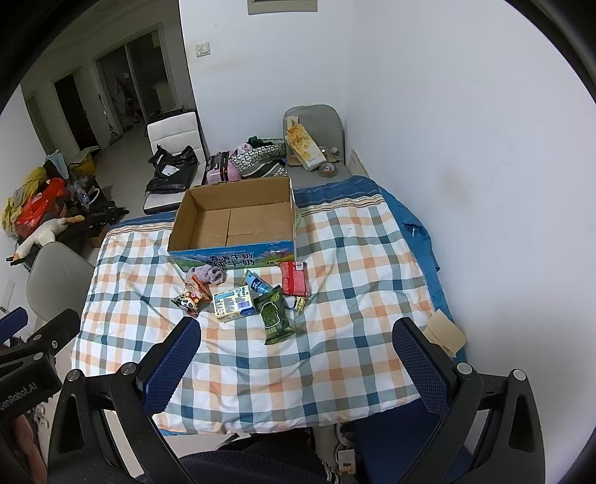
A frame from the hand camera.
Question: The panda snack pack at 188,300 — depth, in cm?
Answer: I'd say 50.4 cm.

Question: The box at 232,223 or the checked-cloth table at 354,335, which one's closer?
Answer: the checked-cloth table

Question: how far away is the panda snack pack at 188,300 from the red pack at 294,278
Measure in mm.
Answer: I'd say 266 mm.

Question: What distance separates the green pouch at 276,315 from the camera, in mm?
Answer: Depth: 486 mm.

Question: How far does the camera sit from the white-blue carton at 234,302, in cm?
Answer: Close to 50.2 cm.

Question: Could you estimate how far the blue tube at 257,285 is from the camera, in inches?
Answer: Roughly 21.9 in from the viewpoint.

